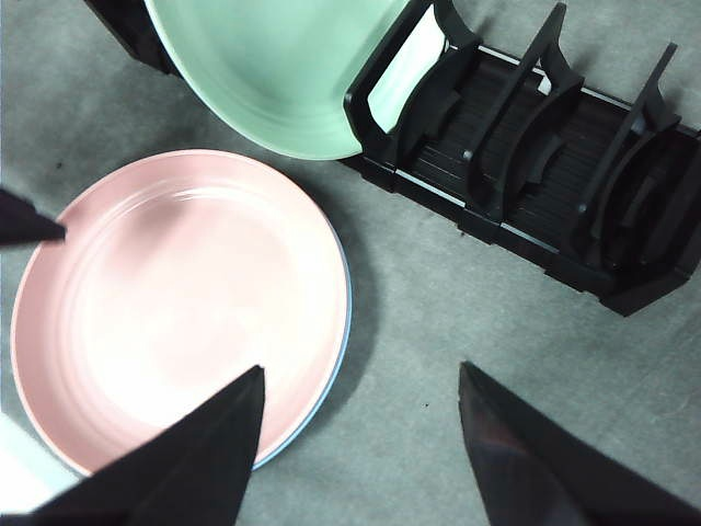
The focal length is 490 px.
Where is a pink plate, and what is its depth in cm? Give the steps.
Location: (176, 308)
Edges: (13, 317), (349, 304)
Apparent span = √((349 − 13)² + (317 − 304)²) = 336 px
Physical span ≈ 20.3 cm
Depth = focal length × physical span ÷ apparent span = 490 × 20.3 ÷ 336 = 29.6 cm
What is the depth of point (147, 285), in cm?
32.4
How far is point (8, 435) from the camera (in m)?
0.32
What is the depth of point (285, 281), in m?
0.31
